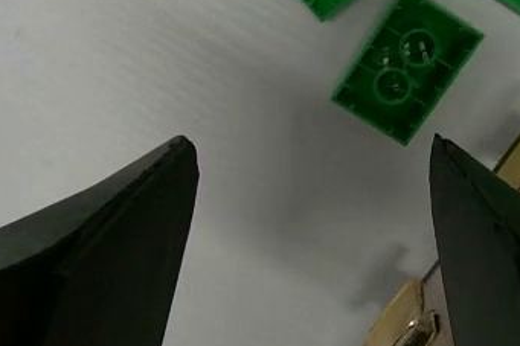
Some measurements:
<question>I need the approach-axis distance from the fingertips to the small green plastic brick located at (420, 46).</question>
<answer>Roughly 59 mm ahead of the tips.</answer>
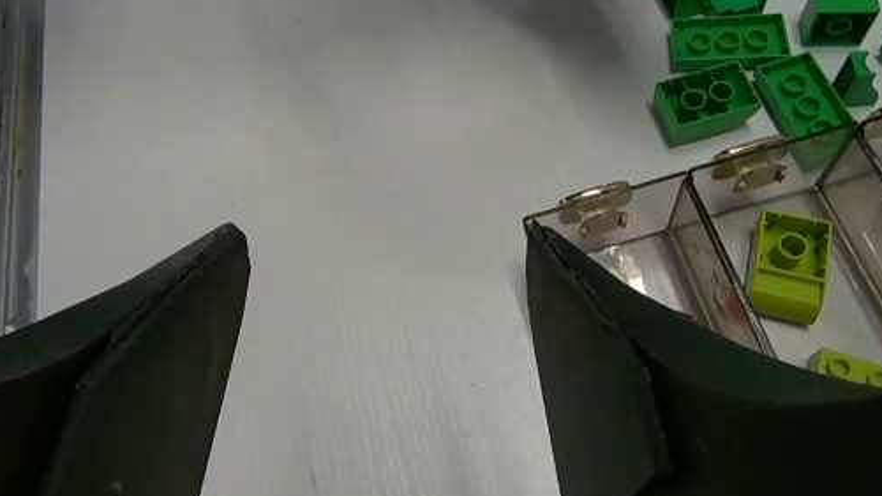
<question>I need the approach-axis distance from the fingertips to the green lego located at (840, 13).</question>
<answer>Roughly 225 mm ahead of the tips.</answer>
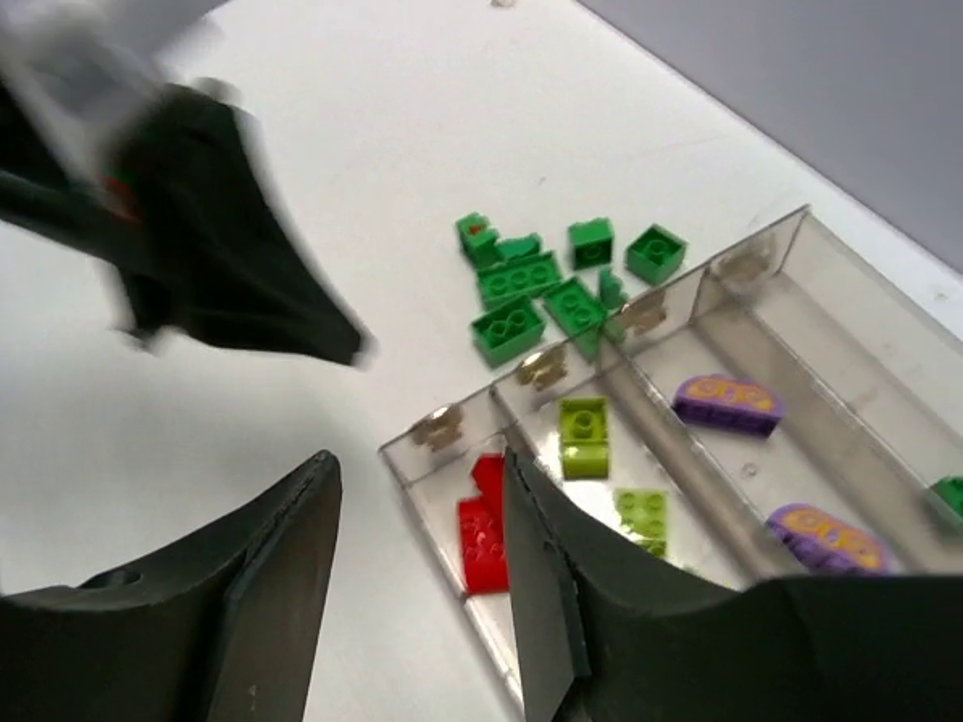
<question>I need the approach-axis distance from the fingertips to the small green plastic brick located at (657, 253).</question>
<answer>Roughly 294 mm ahead of the tips.</answer>
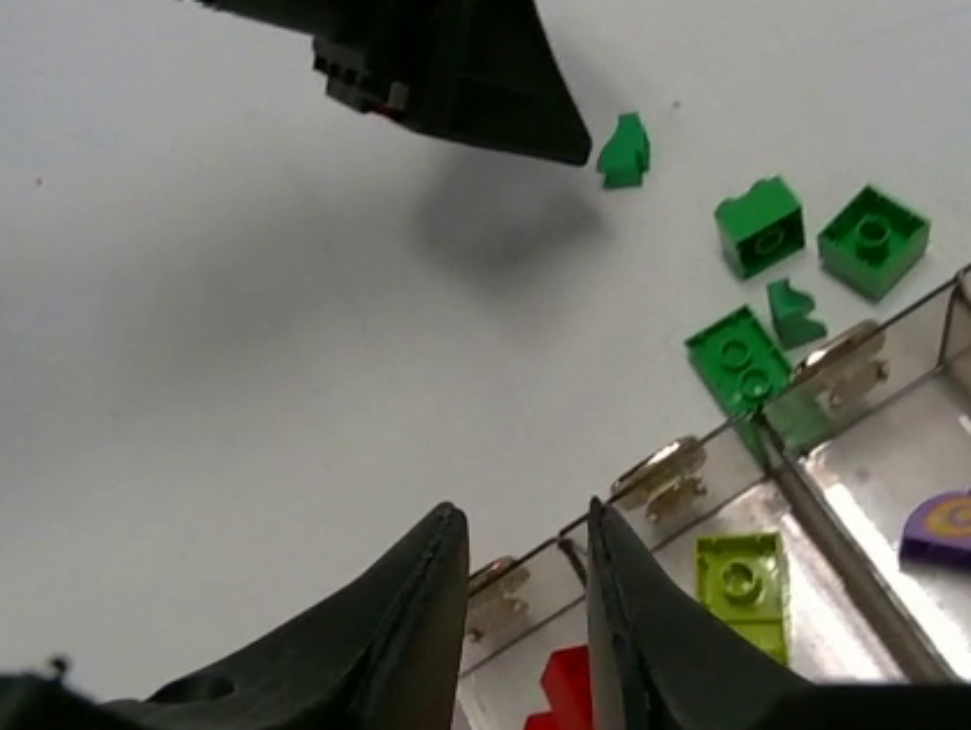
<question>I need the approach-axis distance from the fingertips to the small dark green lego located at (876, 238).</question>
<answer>Roughly 216 mm ahead of the tips.</answer>
